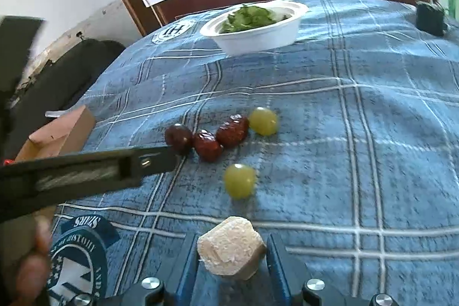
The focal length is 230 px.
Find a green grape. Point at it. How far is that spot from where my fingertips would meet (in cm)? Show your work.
Where the fingertips would meet: at (233, 246), depth ≈ 12.9 cm
Green grape: at (239, 177), depth ≈ 15.1 cm
Forward = object depth - fingertip depth = 15.1 - 12.9 = 2.2 cm
Right of the fingertips ≈ 0.4 cm
Down from the fingertips ≈ -3.9 cm
Distance = √(forward² + right² + down²) = √(2.2² + 0.4² + (-3.9)²) = 4.5 cm
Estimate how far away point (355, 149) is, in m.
0.150
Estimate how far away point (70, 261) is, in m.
0.175
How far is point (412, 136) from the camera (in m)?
0.139
